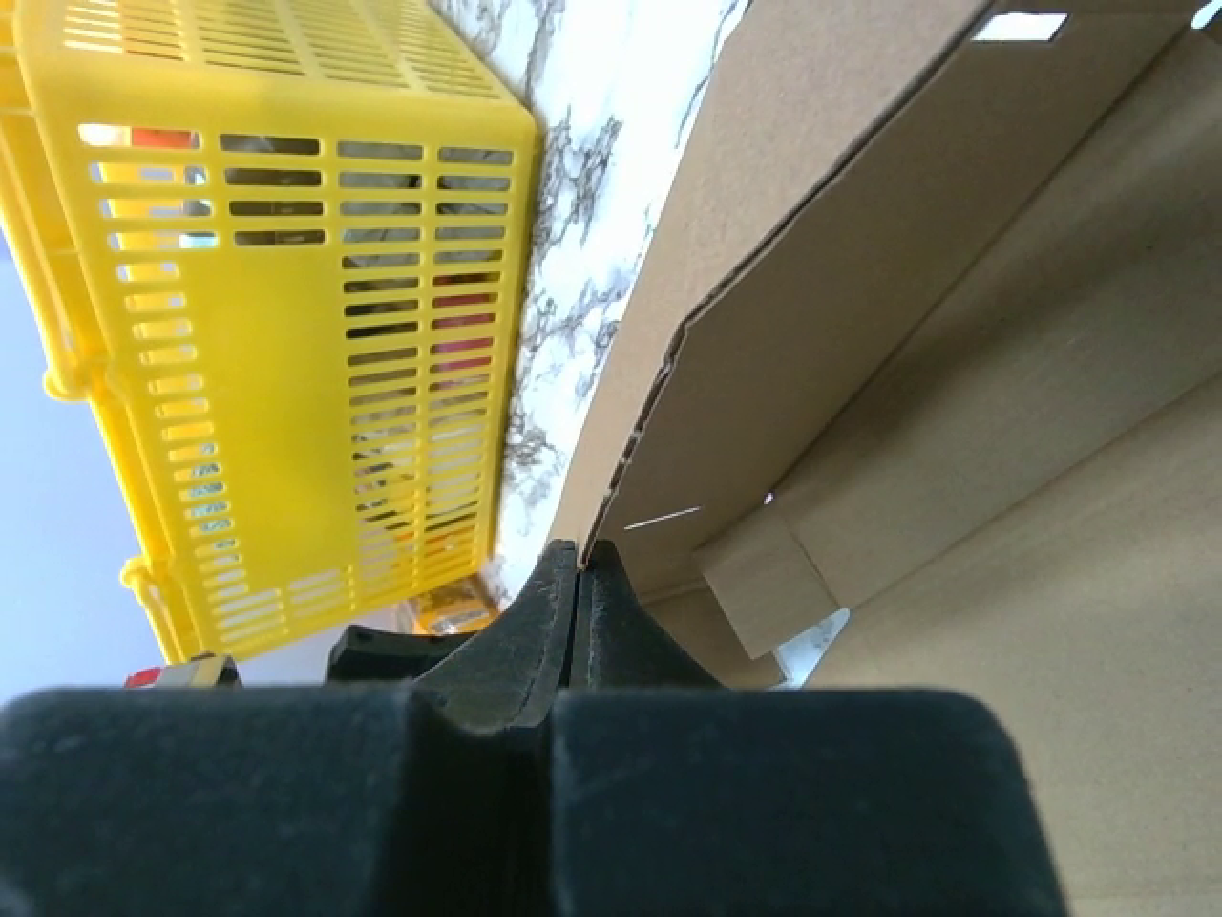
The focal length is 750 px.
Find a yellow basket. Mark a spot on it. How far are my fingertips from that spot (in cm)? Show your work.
Where the fingertips would meet: at (585, 561), depth ≈ 14.9 cm
Yellow basket: at (264, 199), depth ≈ 34.4 cm
Ahead = object depth − fingertip depth = 34.4 − 14.9 = 19.5 cm
Right of the fingertips ≈ -15.7 cm
Down from the fingertips ≈ -14.1 cm
Total distance = √(ahead² + right² + down²) = √(19.5² + (-15.7)² + (-14.1)²) = 28.7 cm
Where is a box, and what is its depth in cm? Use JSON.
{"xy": [909, 392], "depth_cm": 18.0}
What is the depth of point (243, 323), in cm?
37.8
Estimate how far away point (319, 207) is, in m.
0.363
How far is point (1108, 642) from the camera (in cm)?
15.2
